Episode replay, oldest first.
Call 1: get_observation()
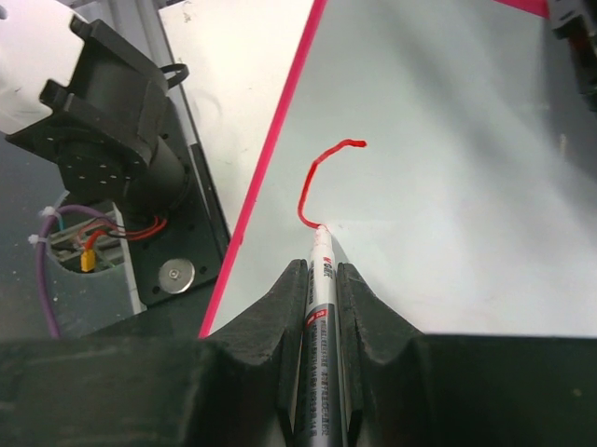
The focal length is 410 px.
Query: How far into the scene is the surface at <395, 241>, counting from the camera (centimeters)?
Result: 16.5
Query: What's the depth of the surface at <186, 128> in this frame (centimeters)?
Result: 39.1
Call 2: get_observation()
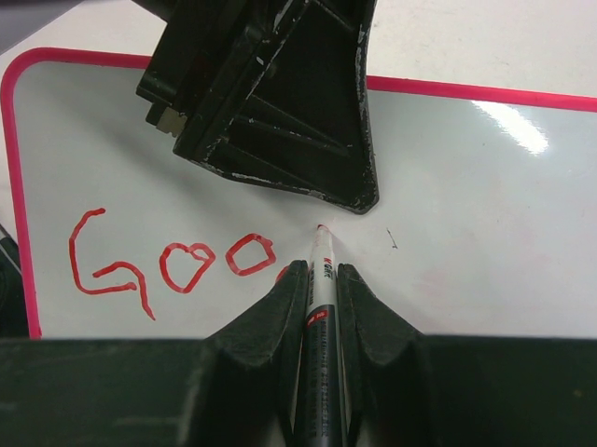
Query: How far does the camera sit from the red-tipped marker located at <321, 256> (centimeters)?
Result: 14.2
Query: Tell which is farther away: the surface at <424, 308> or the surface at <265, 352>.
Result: surface at <424, 308>
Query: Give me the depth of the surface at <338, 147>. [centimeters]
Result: 14.7
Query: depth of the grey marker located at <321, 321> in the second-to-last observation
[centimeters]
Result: 10.7
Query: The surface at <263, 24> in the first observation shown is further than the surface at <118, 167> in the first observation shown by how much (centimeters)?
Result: 17.0
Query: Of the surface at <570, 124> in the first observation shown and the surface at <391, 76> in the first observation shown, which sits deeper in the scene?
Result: surface at <391, 76> in the first observation shown
